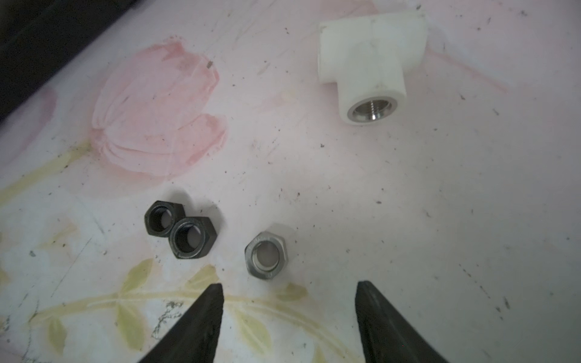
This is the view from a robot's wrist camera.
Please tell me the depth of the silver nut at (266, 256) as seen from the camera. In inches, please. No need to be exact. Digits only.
5
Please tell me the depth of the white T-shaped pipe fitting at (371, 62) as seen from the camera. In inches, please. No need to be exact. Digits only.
5
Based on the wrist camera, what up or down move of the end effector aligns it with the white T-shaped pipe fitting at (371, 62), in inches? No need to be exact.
up 4
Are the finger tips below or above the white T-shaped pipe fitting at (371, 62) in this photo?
Below.
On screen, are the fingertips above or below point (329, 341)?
Above.
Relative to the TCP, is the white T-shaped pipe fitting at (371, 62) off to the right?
Yes.
